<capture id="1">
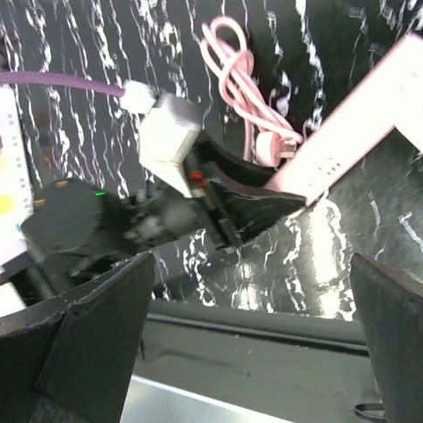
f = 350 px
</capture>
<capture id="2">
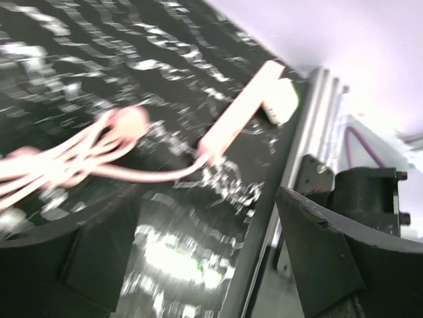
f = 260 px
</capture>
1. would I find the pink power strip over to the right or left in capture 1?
Right
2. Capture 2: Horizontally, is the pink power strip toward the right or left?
Left
